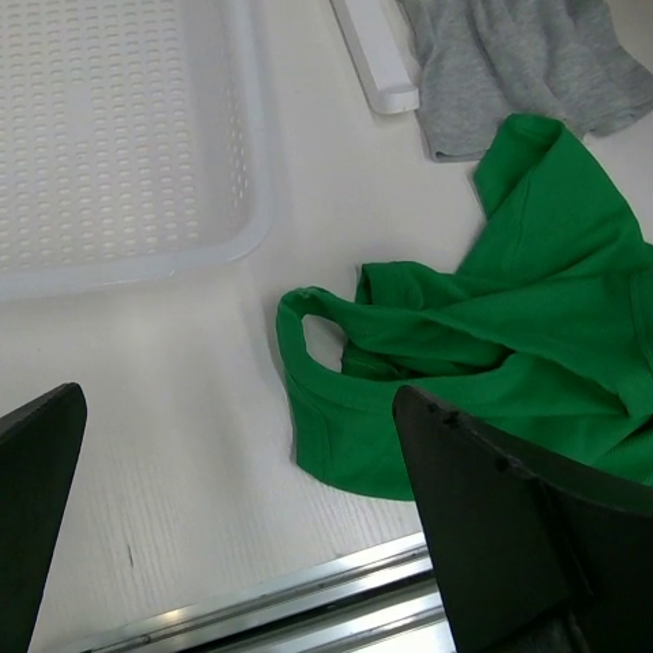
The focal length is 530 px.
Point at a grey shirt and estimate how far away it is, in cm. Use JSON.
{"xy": [498, 57], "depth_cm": 42.8}
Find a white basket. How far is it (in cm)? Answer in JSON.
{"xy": [14, 148], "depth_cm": 41.0}
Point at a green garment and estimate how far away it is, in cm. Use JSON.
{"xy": [553, 336], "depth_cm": 35.0}
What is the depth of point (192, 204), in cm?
40.3
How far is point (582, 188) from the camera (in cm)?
38.7
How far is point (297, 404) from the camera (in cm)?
36.8
